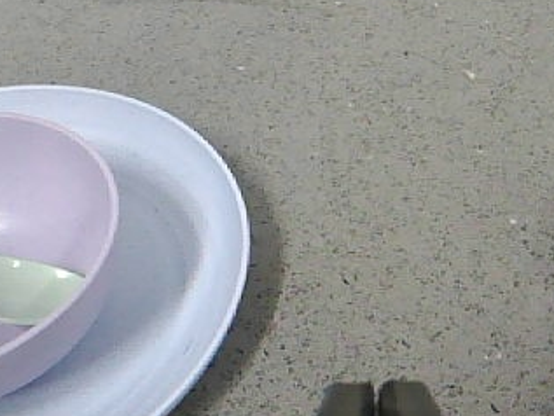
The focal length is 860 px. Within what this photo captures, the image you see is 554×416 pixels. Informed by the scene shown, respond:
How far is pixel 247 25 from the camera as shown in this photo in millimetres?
528

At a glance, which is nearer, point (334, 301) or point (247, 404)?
point (247, 404)

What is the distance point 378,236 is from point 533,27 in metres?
0.192

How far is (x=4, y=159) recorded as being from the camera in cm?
39.5

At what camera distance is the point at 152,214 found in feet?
1.349

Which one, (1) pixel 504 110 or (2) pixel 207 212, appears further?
(1) pixel 504 110

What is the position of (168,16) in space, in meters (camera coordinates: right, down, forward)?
(-0.065, -0.116, 0.541)

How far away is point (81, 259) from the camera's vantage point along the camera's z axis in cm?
38.2

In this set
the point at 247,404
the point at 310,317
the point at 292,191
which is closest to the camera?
the point at 247,404

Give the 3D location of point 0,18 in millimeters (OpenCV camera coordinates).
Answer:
(-165, -115, 555)

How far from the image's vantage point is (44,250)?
396 millimetres

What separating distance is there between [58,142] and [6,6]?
0.221 metres

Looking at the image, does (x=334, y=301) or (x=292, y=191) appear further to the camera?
(x=292, y=191)

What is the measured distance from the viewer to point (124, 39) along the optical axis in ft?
1.736

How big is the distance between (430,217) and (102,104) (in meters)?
0.172

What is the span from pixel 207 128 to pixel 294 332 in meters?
0.144

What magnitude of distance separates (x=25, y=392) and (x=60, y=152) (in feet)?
0.328

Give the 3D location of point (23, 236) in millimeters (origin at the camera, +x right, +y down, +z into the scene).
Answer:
(-111, 13, 401)

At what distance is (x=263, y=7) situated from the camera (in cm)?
54.0

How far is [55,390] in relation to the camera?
35.2cm

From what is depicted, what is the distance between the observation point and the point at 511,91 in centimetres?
46.6

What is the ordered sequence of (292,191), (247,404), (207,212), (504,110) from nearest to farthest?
(247,404), (207,212), (292,191), (504,110)

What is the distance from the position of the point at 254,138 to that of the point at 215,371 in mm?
144
